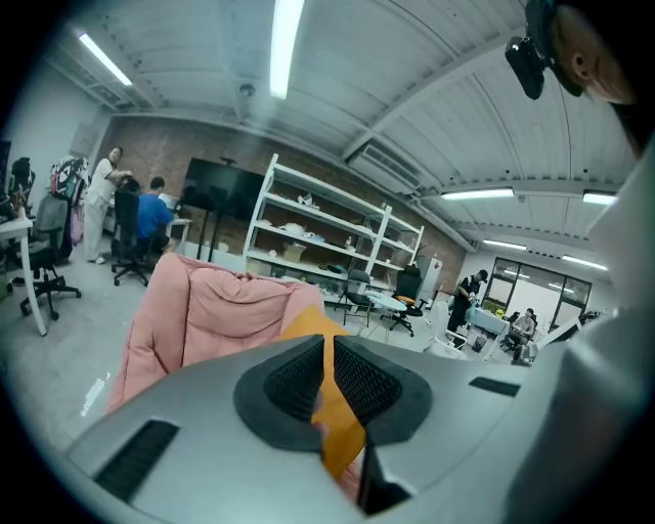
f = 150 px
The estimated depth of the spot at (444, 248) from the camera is 14.1 feet.
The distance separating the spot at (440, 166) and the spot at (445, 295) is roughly 13.9 feet.
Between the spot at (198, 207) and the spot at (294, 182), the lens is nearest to the spot at (198, 207).
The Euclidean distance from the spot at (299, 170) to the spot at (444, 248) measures 15.7 feet.
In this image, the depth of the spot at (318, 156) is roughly 8.2 feet.
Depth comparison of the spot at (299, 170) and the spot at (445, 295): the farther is the spot at (445, 295).
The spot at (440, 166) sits 6.6 feet from the camera.
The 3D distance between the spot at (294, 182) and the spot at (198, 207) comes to 5.1 feet.
